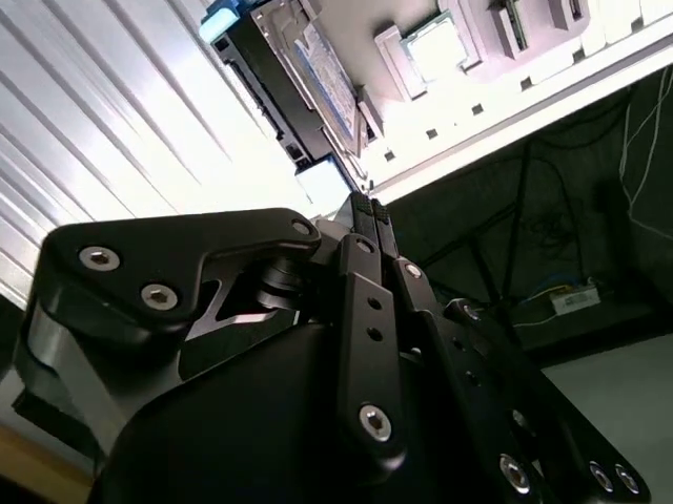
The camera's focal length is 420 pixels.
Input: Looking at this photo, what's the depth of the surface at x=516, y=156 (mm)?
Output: approximately 1212 mm
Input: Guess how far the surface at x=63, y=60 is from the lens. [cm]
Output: approximately 32.7 cm
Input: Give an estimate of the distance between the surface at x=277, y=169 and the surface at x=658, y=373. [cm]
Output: approximately 170.7 cm
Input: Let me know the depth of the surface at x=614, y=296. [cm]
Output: approximately 151.1 cm
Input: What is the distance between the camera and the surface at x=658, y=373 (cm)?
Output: approximately 146.7 cm
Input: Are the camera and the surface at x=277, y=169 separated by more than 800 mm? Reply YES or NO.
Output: NO
